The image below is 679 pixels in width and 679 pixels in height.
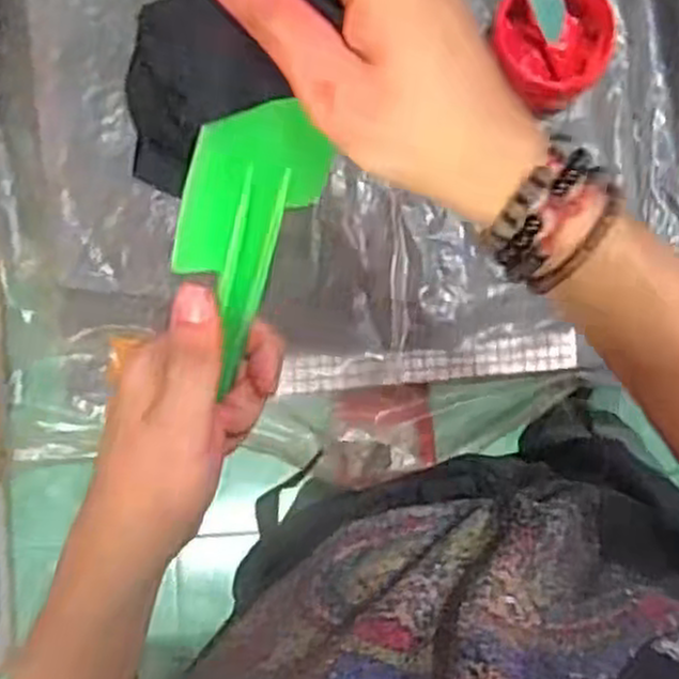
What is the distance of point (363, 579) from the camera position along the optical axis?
374 mm

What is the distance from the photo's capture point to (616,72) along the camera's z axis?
63.4 centimetres

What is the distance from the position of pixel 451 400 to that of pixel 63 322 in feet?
0.988

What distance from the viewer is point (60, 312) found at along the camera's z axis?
674 millimetres

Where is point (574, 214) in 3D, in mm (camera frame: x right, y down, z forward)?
(89, -47, 296)

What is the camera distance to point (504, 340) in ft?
2.088

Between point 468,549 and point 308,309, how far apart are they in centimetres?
32.3

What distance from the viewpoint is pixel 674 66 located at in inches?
25.26

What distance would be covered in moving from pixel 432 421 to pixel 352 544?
266 mm

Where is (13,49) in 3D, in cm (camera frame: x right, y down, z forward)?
(-22.9, -21.3, 66.7)

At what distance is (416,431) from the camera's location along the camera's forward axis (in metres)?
0.665

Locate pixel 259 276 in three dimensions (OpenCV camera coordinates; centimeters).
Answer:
(-3.0, -2.7, 36.4)

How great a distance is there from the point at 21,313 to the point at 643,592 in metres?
0.509

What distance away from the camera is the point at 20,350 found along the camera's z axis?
0.667 m

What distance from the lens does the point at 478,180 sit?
29.4 centimetres

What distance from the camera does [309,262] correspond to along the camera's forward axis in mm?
649
